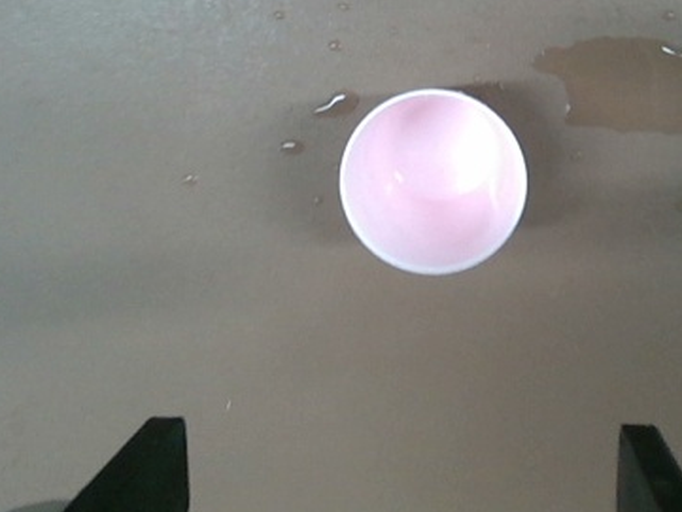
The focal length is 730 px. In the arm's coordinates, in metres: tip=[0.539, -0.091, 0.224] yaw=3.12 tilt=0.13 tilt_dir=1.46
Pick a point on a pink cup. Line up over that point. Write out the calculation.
Pink cup: pixel (433, 174)
Spot straight below the gripper: (435, 210)
Error right in the picture ~ 0.000 m
Error up in the picture ~ 0.020 m
Picture right, in the arm's axes = (cos(yaw), sin(yaw)) = (cos(3.12), sin(3.12)) = (-1.000, 0.022)
Picture up, in the arm's axes = (-sin(yaw), cos(yaw)) = (-0.022, -1.000)
Move = error right * picture right + error up * picture up = 0.000 * (-1.000, 0.022) + 0.020 * (-0.022, -1.000) = (0.000, -0.020) m
Goal = tip + move = (0.539, -0.091) + (0.000, -0.020) = (0.539, -0.111) m
Length of the move = sqrt(0.000**2 + (-0.020)**2) = 0.02000 m
Already lined up (within 0.02 m)? 0.02000 >= 0.02, so no
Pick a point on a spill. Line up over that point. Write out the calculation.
Spill: pixel (626, 84)
Spot straight below the gripper: (435, 210)
Error right in the picture ~ 0.099 m
Error up in the picture ~ 0.065 m
Picture right, in the arm's axes = (cos(yaw), sin(yaw)) = (cos(3.12), sin(3.12)) = (-1.000, 0.022)
Picture up, in the arm's axes = (-sin(yaw), cos(yaw)) = (-0.022, -1.000)
Move = error right * picture right + error up * picture up = 0.099 * (-1.000, 0.022) + 0.065 * (-0.022, -1.000) = (-0.100, -0.063) m
Goal = tip + move = (0.539, -0.091) + (-0.100, -0.063) = (0.439, -0.154) m
Length of the move = sqrt((-0.100)**2 + (-0.063)**2) = 0.118 m
Already lined up (within 0.02 m)? 0.118 >= 0.02, so no
